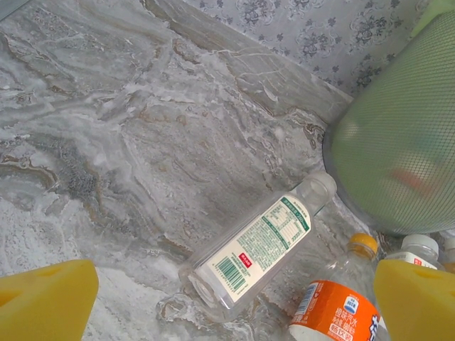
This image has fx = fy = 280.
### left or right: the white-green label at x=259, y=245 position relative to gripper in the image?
Right

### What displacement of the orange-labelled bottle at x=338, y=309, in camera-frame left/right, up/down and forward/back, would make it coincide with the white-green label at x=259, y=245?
Left: 7.0 cm, up: 5.8 cm and back: 0.2 cm

